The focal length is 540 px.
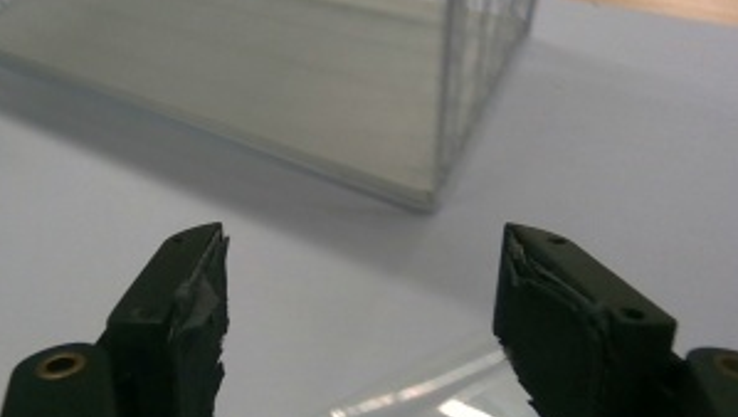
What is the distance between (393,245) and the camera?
0.280m

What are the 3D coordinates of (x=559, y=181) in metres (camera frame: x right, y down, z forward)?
(0.100, -0.014, 0.296)

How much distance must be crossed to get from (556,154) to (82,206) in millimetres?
275

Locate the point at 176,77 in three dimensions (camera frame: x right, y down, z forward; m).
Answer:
(-0.127, -0.086, 0.346)

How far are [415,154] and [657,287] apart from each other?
132mm

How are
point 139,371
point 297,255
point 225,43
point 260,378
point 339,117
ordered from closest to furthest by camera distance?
point 139,371
point 260,378
point 297,255
point 339,117
point 225,43

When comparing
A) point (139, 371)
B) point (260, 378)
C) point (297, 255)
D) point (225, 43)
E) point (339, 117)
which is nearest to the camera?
point (139, 371)

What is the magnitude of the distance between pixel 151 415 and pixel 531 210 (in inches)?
9.73

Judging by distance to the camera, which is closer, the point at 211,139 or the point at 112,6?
the point at 211,139

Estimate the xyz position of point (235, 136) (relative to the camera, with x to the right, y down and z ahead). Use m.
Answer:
(-0.081, -0.043, 0.322)

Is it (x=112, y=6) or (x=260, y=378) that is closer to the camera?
(x=260, y=378)

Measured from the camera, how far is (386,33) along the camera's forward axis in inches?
14.12

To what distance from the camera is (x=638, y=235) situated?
10.81 inches

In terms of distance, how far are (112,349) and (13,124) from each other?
0.366m

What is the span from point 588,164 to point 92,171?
0.292 metres

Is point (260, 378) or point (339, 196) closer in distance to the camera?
point (260, 378)

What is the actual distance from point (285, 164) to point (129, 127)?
11.5 cm

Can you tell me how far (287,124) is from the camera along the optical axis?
0.316 meters

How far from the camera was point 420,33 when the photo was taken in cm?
35.6

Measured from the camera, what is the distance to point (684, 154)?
30.0 centimetres

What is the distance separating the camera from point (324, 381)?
0.241m

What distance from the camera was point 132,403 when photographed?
67 mm

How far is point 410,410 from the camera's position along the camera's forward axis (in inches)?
9.10
